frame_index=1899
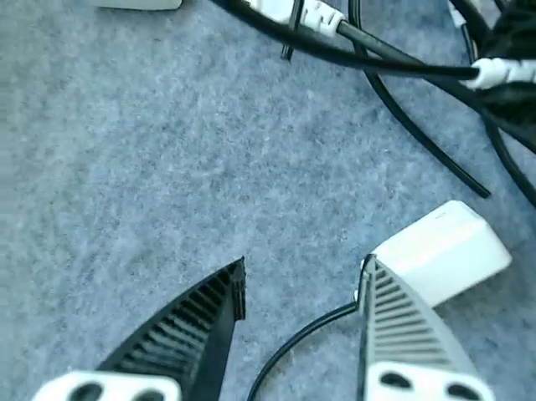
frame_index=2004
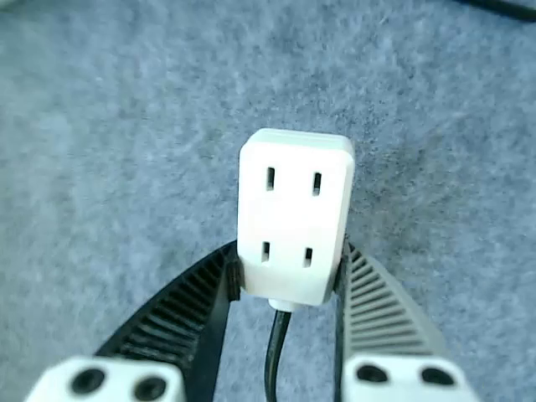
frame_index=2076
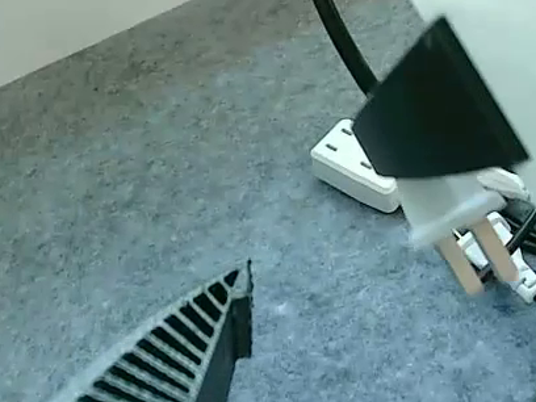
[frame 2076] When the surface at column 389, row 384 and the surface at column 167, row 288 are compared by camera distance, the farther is the surface at column 167, row 288.
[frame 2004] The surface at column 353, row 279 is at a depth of 11.0 cm.
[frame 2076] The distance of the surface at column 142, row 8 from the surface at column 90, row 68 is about 6.7 cm.
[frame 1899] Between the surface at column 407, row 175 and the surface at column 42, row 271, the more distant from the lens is the surface at column 42, row 271.
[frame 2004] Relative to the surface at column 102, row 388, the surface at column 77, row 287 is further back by 13.1 cm.
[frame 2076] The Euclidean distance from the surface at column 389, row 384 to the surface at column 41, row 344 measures 16.4 cm.
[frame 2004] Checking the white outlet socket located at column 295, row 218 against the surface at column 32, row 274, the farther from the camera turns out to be the surface at column 32, row 274.
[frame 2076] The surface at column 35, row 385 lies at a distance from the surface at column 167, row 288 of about 7.1 cm.
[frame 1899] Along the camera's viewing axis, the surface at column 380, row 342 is 8.7 cm out.
